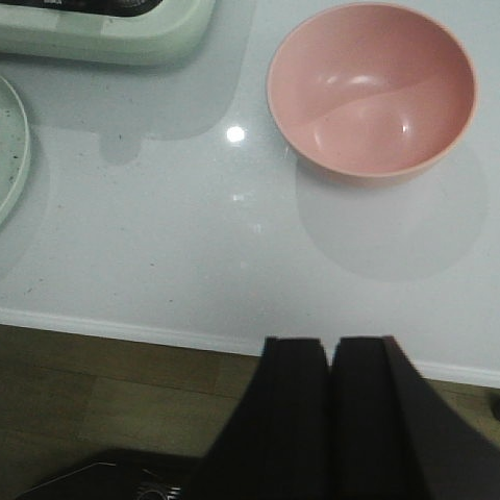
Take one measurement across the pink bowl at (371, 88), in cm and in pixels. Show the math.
True size ≈ 13.4 cm
Edges: (267, 91), (475, 91)
Apparent size = 475 − 267 = 208 px
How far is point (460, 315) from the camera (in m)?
0.34
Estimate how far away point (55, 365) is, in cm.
109.7
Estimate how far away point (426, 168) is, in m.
0.32
